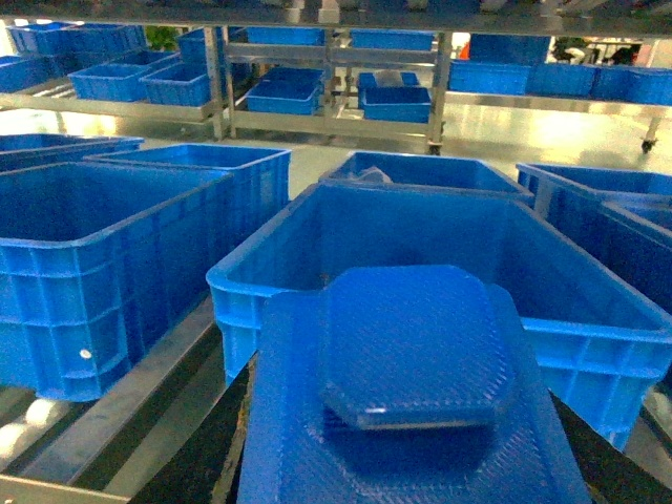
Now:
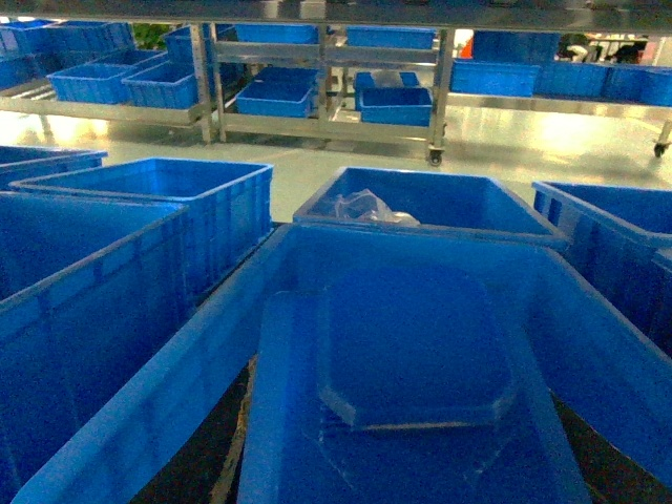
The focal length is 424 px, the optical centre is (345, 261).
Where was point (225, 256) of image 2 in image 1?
[255, 222]
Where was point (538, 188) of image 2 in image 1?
[520, 168]
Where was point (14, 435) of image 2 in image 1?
[141, 307]
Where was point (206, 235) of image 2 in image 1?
[242, 201]
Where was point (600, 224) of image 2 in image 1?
[564, 189]
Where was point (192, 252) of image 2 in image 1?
[233, 212]
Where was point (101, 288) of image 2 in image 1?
[183, 221]
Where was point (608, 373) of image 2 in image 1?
[549, 270]
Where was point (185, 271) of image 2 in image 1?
[229, 225]
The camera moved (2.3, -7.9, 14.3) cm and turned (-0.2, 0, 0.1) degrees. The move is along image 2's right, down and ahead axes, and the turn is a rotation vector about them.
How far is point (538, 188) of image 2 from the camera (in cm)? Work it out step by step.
In image 1: (520, 168)
Lens distortion: small
Corrected for the turn = (520, 168) rotated by (0.2, 0, -0.1) degrees = (520, 166)
Disparity in y = 166 − 188 = -22 px
Pixels from centre = 166 − 261 = -95 px
Depth = (focal length × move down − pixels from centre × move ahead) / disparity = (424 × (-7.9) − (-95) × 14.3) / (-22) = (-3349.6 − (-1358.5)) / (-22) = -1991.1 / (-22) = 90.5 cm
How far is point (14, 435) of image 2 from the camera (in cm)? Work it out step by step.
In image 1: (141, 307)
Lens distortion: small
Corrected for the turn = (141, 307) rotated by (0.2, 0, -0.1) degrees = (141, 306)
Disparity in y = 306 − 435 = -129 px
Pixels from centre = 306 − 261 = 45 px
Depth = (focal length × move down − pixels from centre × move ahead) / disparity = (424 × (-7.9) − 45 × 14.3) / (-129) = (-3349.6 − 643.5) / (-129) = -3993.1 / (-129) = 31.0 cm
